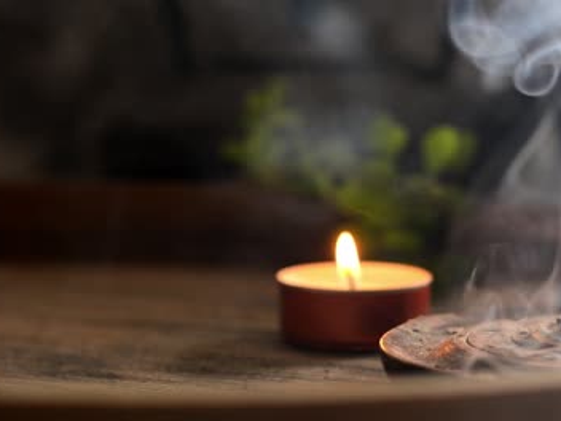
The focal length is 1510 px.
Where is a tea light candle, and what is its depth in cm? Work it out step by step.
Position in the image: (349, 300)
Edge pixels: (281, 310), (429, 287)
Apparent size = √((429 - 281)² + (310 - 287)²) = 150 px
Actual size ≈ 3.6 cm
Distance = focal length × actual size / apparent size = 1510 × 3.6 / 150 = 36.2 cm
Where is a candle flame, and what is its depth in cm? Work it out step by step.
Position in the image: (348, 260)
Edge pixels: (343, 232), (351, 289)
Apparent size = √((351 - 343)² + (289 - 232)²) = 58 px
Actual size ≈ 1.4 cm
Distance = focal length × actual size / apparent size = 1510 × 1.4 / 58 = 36.4 cm
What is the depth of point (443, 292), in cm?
43.0
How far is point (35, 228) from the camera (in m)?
0.515
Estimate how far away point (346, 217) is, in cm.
47.5
